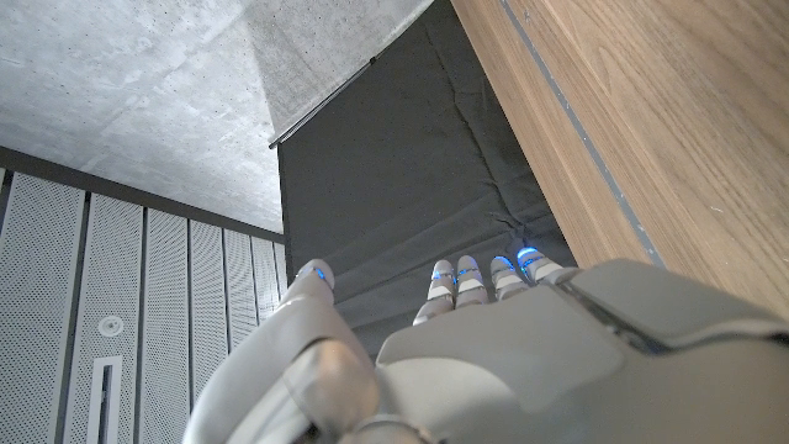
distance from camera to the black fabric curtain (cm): 84.2
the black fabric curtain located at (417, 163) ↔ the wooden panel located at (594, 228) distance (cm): 54.5
